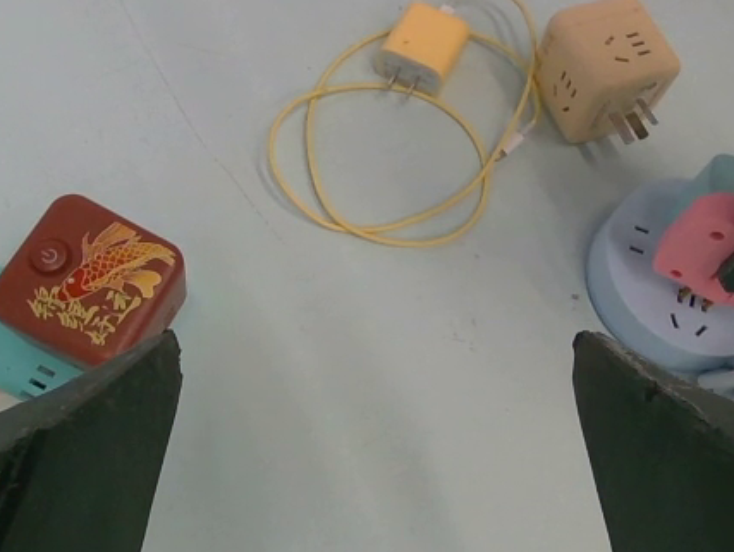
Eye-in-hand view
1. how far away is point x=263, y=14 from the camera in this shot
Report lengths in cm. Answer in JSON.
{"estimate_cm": 42.4}
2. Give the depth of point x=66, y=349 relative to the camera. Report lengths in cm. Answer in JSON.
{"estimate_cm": 25.1}
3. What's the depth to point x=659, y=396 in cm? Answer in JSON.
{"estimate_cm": 10.3}
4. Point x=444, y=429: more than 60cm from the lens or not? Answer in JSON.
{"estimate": false}
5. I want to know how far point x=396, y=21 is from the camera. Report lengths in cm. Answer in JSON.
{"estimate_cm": 42.7}
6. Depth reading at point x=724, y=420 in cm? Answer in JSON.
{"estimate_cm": 9.2}
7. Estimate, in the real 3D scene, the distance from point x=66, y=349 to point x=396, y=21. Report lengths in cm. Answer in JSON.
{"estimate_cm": 29.1}
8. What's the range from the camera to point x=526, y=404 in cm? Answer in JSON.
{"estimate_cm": 33.7}
